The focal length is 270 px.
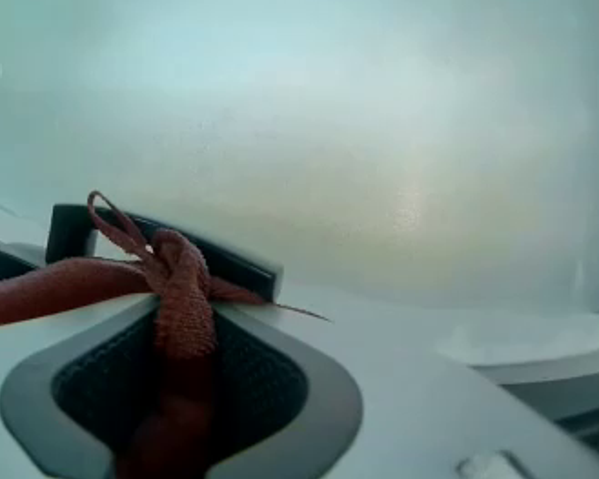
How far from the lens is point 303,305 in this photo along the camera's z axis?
0.499 feet

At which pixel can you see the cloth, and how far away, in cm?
[177, 345], 9.1 cm

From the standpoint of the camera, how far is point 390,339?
157 mm

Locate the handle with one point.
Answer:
[228, 264]

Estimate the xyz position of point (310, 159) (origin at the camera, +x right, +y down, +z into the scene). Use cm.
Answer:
(0.7, -3.9, 13.8)

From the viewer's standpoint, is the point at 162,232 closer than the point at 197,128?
Yes

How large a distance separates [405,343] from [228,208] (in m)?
0.12

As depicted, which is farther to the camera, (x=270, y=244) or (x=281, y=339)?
(x=270, y=244)

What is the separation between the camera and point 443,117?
0.14 metres

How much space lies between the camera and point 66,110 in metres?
0.13

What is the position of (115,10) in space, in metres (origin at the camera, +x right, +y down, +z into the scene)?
(-0.114, -0.154, 0.113)

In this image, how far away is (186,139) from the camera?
0.438 ft

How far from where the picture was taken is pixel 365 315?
0.15 meters

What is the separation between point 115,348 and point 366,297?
0.390ft

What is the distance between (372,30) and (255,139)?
0.09 m

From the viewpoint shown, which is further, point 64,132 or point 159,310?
point 64,132

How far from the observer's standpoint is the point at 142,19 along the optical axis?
0.384ft

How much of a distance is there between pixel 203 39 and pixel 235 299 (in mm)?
140

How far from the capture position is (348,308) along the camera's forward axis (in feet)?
0.50
